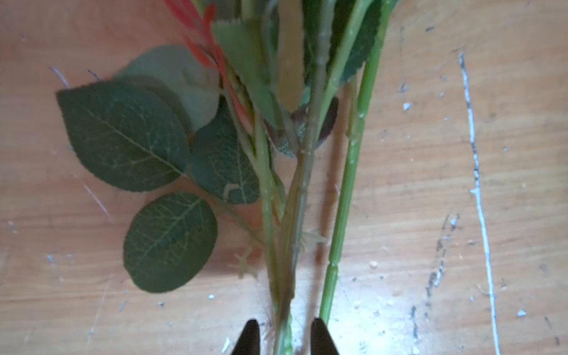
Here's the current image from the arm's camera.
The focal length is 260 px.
[request] Can you tell how far the surface at [5, 158] is from the camera? [millimeters] A rough figure will do. Format: JSON
[reply] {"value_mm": 103}
[request] Can you tell how far the surface at [236, 313] is from the camera? [millimeters] A rough figure will do. Format: JSON
[reply] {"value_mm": 116}
[request] Can you tell how far the surface at [237, 150] is from the camera? [millimeters] A rough figure will do. Format: JSON
[reply] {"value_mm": 103}
[request] Can you tell how far the surface at [519, 38] is from the camera? [millimeters] A rough figure will do. Format: JSON
[reply] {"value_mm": 112}
